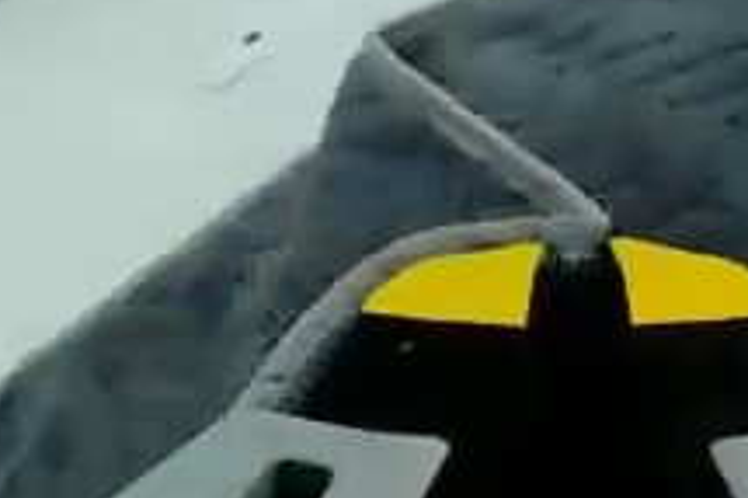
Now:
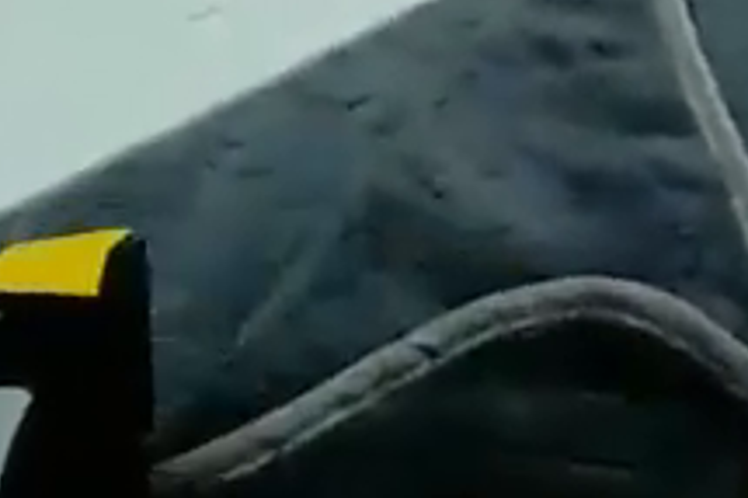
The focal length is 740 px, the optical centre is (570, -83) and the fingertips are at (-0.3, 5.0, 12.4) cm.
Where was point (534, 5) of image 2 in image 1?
[580, 16]
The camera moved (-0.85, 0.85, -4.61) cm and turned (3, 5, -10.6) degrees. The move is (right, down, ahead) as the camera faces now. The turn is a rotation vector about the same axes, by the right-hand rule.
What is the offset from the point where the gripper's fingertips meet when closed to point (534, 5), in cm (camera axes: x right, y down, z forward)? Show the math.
Same point in image 1: (580, 16)
Lens distortion: small
Without the rotation = (580, 16) rotated by (-3, -5, 10.6) degrees = (493, 50)
Shift in y = 50 − 5 = 45 px
Pixels from centre = 50 − (-83) = 133 px
Depth = (focal length × move down − pixels from centre × move ahead) / shift = (740 × 0.85 − 133 × (-4.61)) / 45 = (629 − (-613.13)) / 45 = 1242.13 / 45 = 27.6 cm
Right of the camera = (x − centre x) × depth / focal length = (534 − 570) × 27.6 / 740 = -1.3 cm
Down from the camera = (y − centre y) × depth / focal length = (5 − (-83)) × 27.6 / 740 = 3.3 cm
From the fingertips = (right, down, depth) − fingertips = (-1.3, 3.3, 27.6) − (-0.3, 5.0, 12.4) = (-1.0, -1.7, 15.2) cm
Is that point where the fingertips would close? no
